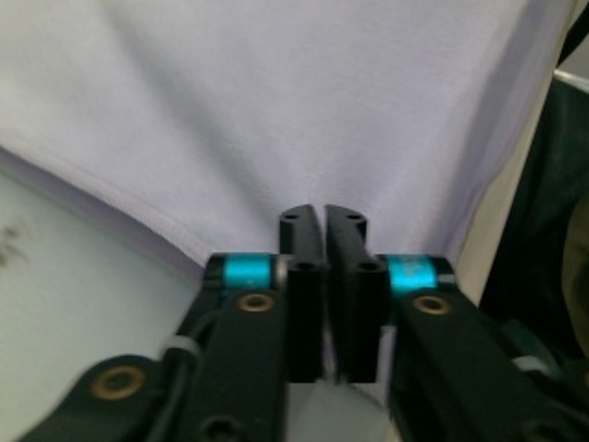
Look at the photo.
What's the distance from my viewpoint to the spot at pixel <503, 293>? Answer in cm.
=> 30.7 cm
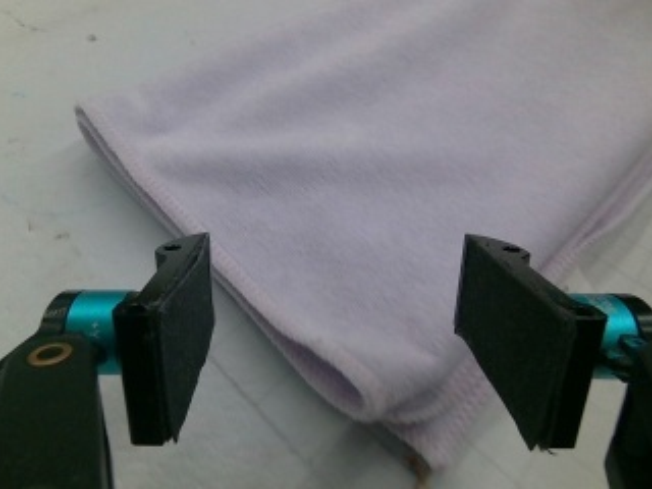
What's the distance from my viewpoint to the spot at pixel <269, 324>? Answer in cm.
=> 13.6 cm
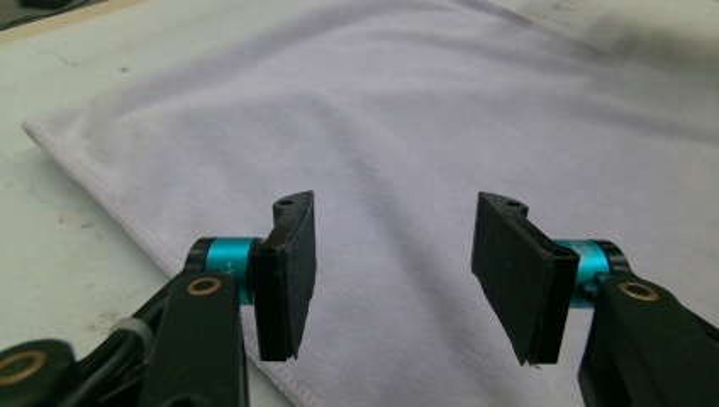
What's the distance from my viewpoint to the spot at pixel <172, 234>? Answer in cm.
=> 17.7 cm
